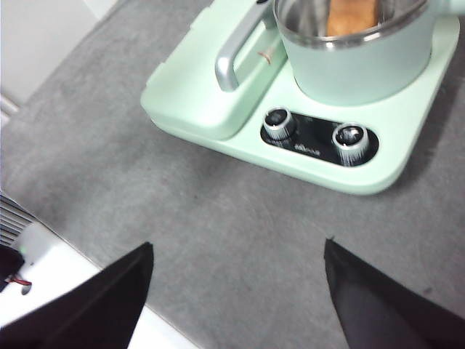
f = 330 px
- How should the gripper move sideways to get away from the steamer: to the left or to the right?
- left
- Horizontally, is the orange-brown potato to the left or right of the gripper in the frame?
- right
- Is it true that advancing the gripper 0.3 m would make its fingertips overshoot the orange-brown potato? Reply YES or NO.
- YES
